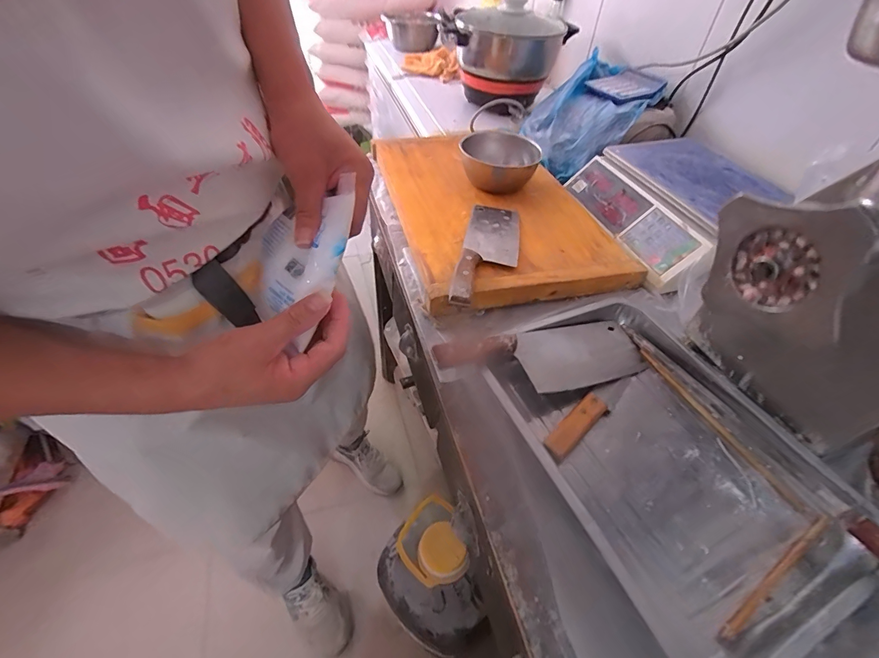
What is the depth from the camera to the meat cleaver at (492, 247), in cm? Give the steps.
Edges: (494, 207), (464, 306)
Actual size parallel to the image plane ≈ 16.5 cm
Size in the image = sqrt((494 - 464)^2 + (306 - 207)^2) = 103 px
Focal length ≈ 390 px
Depth = focal length * actual size / size in the image = 390 * 16.5 / 103 = 62.5 cm
